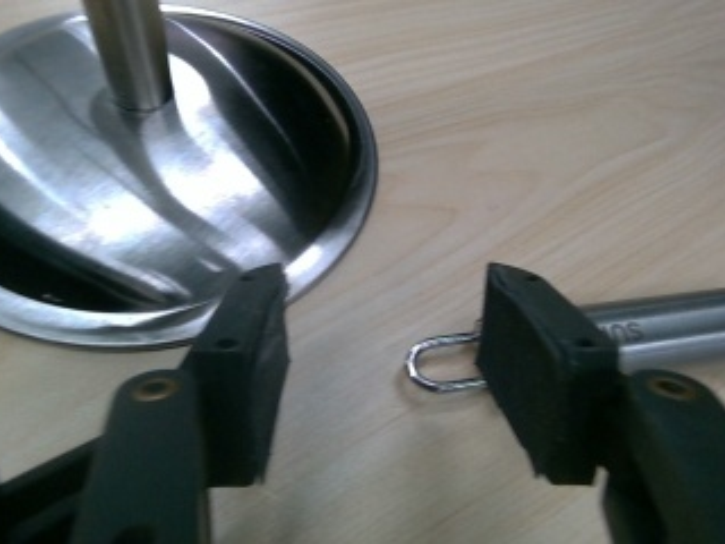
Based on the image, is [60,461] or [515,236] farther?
[515,236]

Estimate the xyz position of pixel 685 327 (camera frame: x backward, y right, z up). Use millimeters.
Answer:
(-139, 89, -15)

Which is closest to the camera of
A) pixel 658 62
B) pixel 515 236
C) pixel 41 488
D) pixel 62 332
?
pixel 41 488

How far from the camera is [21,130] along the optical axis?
14.5 centimetres

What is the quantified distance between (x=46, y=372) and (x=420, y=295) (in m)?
0.101

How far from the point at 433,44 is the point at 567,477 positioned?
0.192 metres

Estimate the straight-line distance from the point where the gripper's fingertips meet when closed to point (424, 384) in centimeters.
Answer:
3.0

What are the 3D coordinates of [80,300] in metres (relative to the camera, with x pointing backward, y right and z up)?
(-0.123, -0.073, -0.007)

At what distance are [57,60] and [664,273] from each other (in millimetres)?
219

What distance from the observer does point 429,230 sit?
161 millimetres

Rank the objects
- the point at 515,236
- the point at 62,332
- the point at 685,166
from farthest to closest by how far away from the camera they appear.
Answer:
the point at 685,166
the point at 515,236
the point at 62,332

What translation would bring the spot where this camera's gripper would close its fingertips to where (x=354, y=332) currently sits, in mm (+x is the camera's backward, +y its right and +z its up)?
(-23, -6, -9)

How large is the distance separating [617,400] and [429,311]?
7.7 centimetres

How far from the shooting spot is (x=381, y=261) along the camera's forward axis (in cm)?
15.1

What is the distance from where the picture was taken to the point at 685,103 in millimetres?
228

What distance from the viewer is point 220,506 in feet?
0.355

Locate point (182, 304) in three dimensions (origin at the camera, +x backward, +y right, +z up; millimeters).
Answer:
(-129, -48, -9)

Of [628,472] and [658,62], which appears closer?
[628,472]

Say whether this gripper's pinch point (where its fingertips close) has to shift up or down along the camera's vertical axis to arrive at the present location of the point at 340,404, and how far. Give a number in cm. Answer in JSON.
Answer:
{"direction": "down", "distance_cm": 2.6}

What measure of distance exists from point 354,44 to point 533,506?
0.594 feet

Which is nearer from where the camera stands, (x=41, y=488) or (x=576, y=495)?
(x=41, y=488)

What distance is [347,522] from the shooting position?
0.112 metres

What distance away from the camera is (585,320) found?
8.0cm

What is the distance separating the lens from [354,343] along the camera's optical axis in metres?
0.135

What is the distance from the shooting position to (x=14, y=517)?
56 mm

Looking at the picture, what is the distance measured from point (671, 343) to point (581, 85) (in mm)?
132

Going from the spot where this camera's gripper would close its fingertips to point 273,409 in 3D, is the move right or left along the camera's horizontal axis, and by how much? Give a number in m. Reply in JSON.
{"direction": "left", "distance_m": 0.019}
